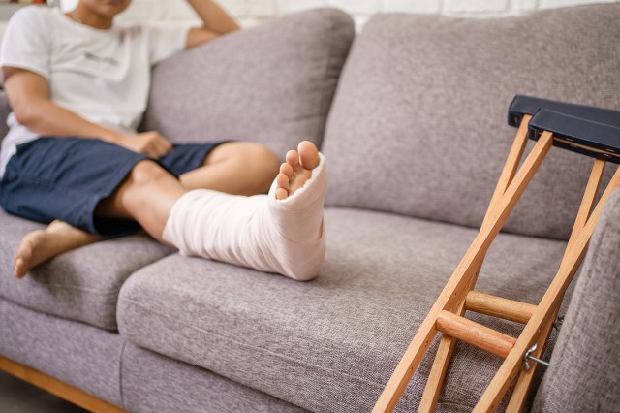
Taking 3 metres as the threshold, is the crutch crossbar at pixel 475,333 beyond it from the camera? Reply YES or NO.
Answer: NO.
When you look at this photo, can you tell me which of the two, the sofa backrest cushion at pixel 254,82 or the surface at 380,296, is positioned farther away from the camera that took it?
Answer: The sofa backrest cushion at pixel 254,82.
